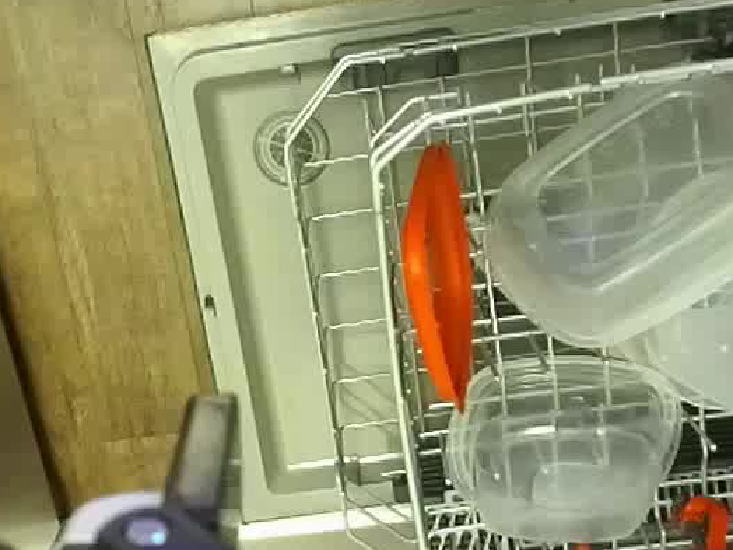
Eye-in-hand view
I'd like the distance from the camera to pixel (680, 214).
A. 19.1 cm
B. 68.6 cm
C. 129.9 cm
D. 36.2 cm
B.

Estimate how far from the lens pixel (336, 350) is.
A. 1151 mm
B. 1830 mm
A.

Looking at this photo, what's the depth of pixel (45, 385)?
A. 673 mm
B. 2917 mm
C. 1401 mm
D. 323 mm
C.

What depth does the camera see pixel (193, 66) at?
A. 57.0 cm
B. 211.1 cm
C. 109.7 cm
C.

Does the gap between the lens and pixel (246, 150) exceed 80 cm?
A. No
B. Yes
B.

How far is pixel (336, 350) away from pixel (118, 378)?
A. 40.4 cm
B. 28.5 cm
A.

